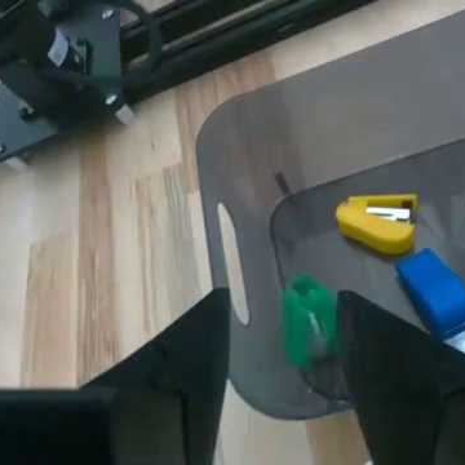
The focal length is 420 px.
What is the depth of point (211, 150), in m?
0.193
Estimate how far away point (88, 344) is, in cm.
26.1
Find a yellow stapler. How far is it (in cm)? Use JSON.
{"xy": [377, 222], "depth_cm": 20.5}
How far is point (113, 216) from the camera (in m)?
0.299
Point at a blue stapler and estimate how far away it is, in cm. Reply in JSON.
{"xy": [435, 287], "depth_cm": 18.1}
